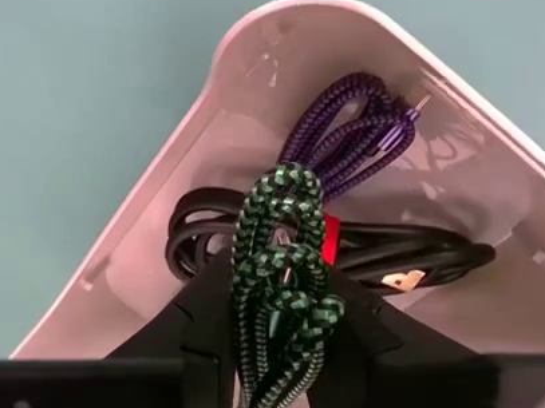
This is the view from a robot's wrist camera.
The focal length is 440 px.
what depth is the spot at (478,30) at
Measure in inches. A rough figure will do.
6
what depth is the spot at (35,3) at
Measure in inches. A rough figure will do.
6
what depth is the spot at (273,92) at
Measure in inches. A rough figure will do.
6
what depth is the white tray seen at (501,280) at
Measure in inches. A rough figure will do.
7
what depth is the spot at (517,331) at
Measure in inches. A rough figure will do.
6
